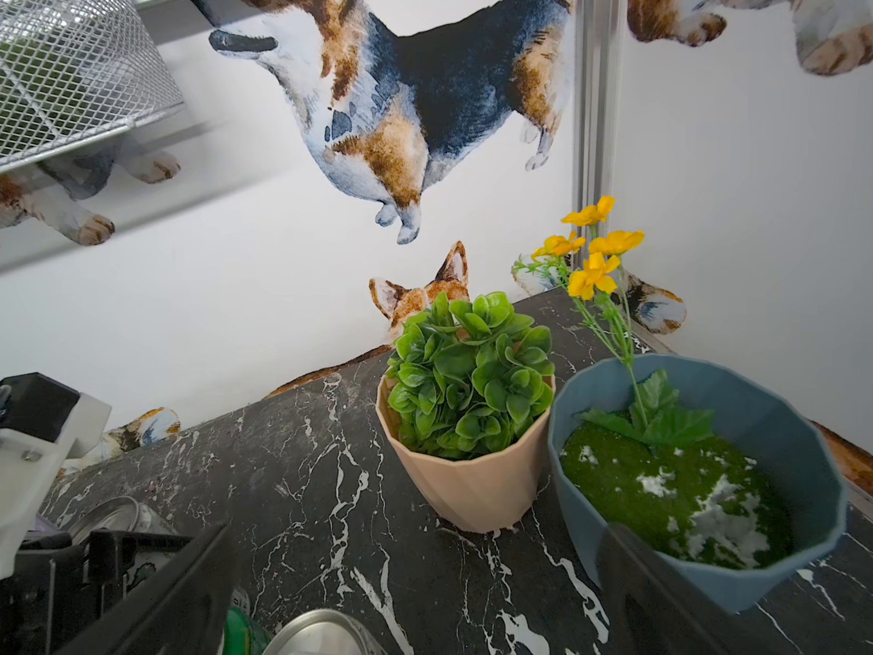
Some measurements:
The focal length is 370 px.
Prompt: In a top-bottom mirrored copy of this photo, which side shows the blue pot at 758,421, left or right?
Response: right

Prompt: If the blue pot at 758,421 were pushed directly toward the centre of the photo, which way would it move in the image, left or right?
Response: left

